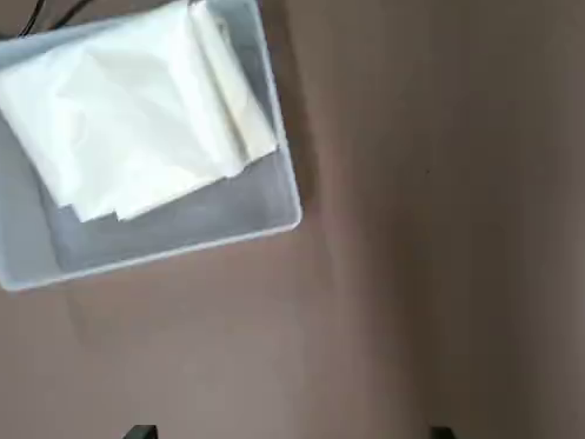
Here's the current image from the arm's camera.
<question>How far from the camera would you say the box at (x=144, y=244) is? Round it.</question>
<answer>57 centimeters.</answer>
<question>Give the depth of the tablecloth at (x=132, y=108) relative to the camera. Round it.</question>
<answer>48 centimeters.</answer>
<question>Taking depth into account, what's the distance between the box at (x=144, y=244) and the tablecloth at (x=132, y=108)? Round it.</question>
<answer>16 centimeters.</answer>
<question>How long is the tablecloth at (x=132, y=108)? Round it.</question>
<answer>25 centimeters.</answer>
